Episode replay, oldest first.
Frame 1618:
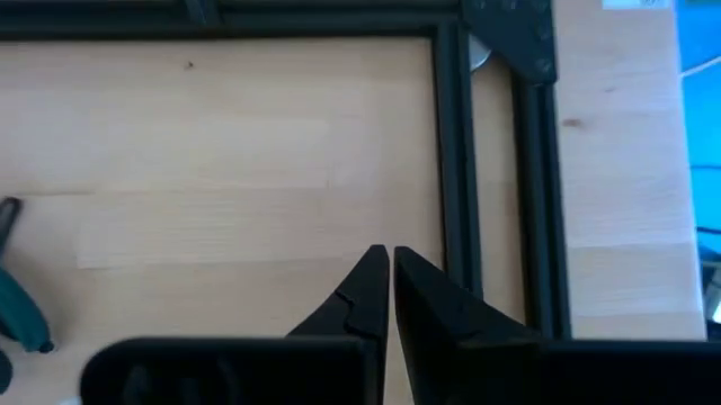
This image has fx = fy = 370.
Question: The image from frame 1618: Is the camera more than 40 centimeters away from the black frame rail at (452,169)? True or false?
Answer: False.

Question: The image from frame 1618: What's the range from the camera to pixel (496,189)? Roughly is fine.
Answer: 25 centimeters, roughly.

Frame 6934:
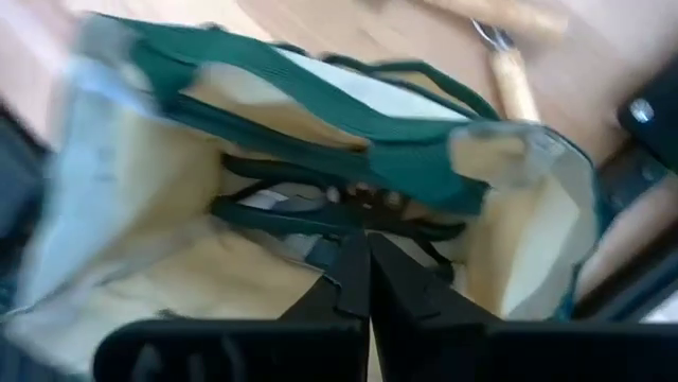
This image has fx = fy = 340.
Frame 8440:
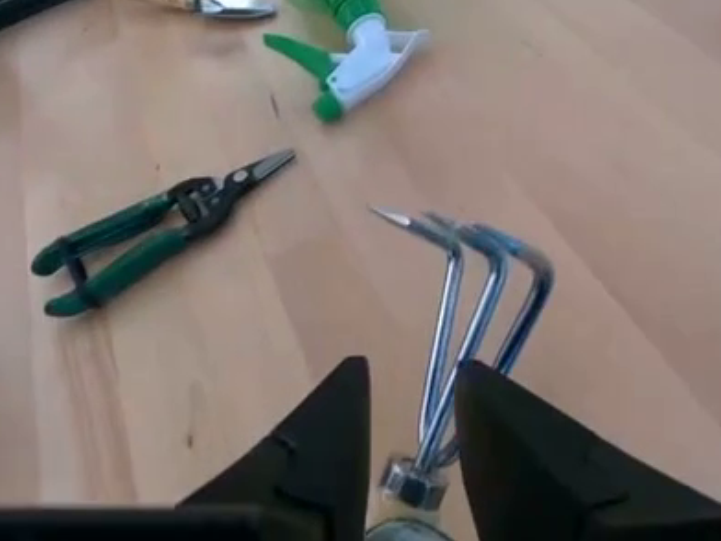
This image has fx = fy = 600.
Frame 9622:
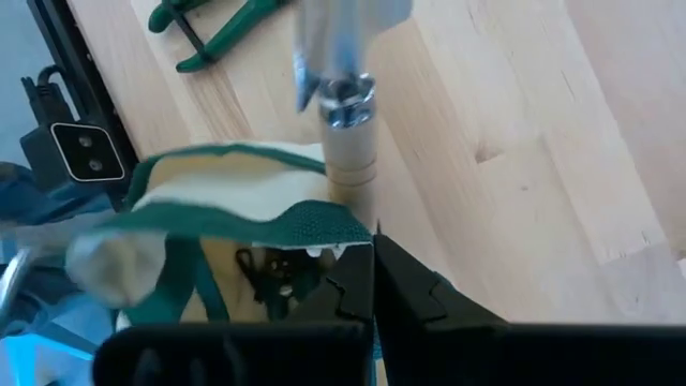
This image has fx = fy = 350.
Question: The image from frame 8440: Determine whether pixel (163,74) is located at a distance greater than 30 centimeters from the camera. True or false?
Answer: True.

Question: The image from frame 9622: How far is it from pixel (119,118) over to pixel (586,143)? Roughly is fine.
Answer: I'd say 35 centimeters.

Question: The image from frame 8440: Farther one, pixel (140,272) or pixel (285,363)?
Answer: Pixel (140,272) is more distant.

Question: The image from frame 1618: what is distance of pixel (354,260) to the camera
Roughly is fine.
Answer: 24 centimeters, roughly.

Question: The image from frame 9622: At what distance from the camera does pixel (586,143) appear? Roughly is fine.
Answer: Around 24 centimeters.

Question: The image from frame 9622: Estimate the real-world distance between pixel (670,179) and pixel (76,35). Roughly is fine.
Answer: Looks like 45 centimeters.

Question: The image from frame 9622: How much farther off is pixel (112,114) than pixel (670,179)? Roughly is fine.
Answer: Roughly 4 centimeters.

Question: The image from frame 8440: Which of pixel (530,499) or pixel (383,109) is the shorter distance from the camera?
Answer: It looks like pixel (530,499) is nearer.

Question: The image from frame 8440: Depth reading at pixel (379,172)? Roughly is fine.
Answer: It's about 35 centimeters away.

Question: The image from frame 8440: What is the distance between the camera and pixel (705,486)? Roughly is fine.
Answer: 22 centimeters or so.

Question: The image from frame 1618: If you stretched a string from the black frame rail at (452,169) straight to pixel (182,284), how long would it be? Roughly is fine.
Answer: I get 19 centimeters.

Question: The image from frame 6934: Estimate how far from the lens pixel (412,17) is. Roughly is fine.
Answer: About 23 centimeters from the camera.

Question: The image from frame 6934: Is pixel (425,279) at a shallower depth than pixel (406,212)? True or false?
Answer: True.

